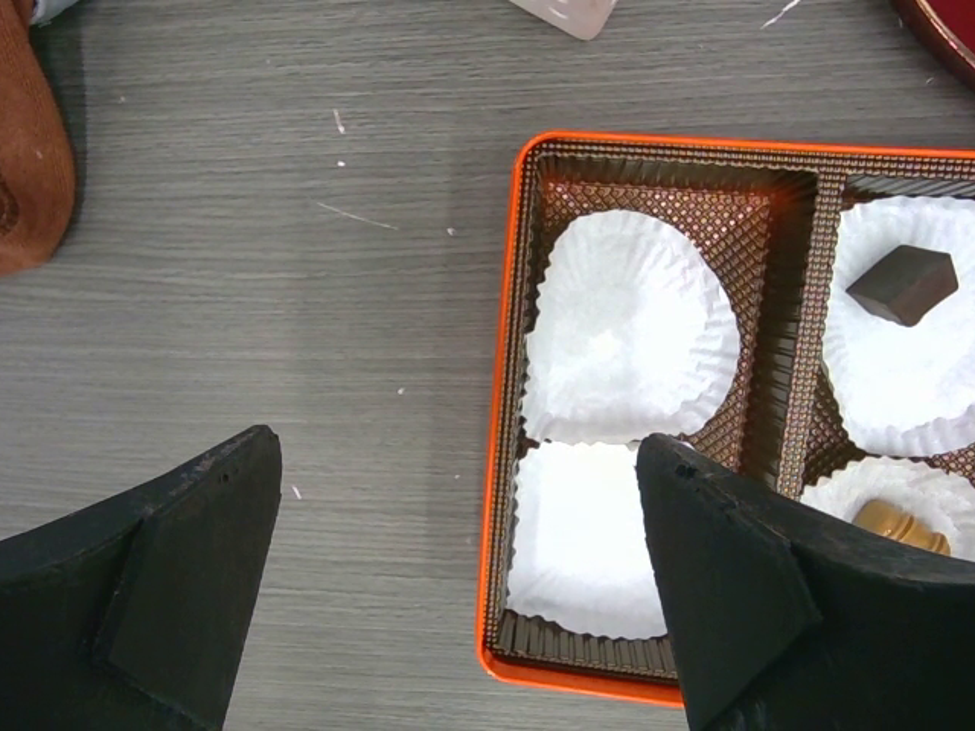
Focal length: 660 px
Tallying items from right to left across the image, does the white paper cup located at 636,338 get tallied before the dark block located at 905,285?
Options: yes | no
no
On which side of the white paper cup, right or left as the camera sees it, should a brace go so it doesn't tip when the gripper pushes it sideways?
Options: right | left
right
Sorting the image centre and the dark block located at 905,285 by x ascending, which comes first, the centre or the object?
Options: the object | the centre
the centre
